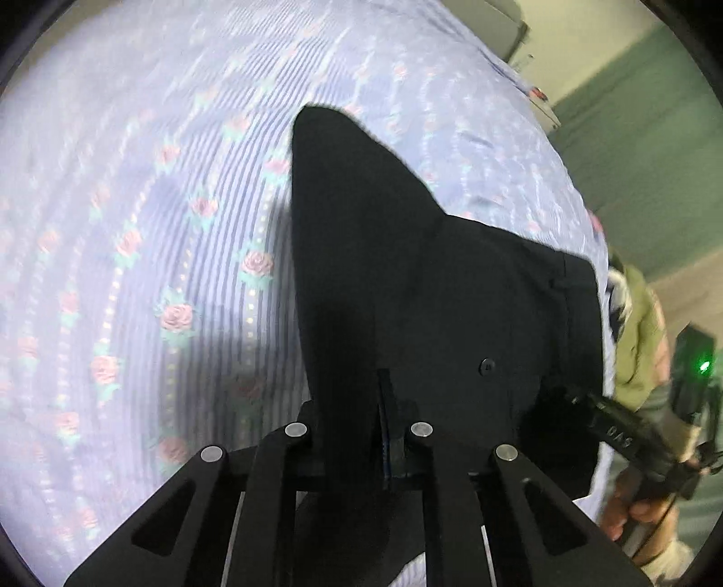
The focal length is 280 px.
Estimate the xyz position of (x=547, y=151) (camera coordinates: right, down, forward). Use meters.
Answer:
(0.455, -0.377, 0.479)

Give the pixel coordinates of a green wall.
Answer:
(642,113)

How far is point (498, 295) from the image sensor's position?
0.651 feet

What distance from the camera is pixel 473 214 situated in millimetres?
279

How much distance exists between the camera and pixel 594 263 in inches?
16.78

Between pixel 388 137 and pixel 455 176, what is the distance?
8.8 cm

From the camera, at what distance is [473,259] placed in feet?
0.63

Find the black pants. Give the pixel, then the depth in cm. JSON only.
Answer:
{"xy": [407, 280], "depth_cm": 16.0}

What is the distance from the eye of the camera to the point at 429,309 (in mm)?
167

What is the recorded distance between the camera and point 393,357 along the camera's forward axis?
14.7 cm

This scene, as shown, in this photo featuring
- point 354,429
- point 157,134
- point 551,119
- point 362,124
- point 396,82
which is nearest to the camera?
point 354,429

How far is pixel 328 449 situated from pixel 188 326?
0.418 ft

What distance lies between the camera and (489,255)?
0.20 metres

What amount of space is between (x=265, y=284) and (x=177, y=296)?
0.198 ft

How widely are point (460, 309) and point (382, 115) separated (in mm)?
236

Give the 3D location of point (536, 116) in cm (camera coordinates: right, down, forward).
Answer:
(109.4, -118.1, 114.7)

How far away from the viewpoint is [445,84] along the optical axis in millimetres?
351

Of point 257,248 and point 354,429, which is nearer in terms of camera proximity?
point 354,429

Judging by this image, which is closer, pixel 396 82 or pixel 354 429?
pixel 354 429
